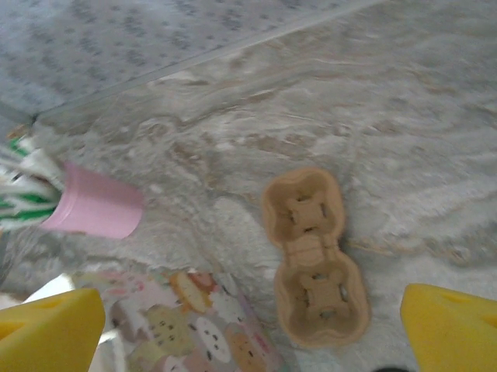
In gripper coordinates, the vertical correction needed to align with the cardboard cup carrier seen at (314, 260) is 165 mm down.
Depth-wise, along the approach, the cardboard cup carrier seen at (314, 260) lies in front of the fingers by 223 mm.
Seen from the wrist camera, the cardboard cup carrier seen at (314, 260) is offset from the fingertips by 79 mm right.
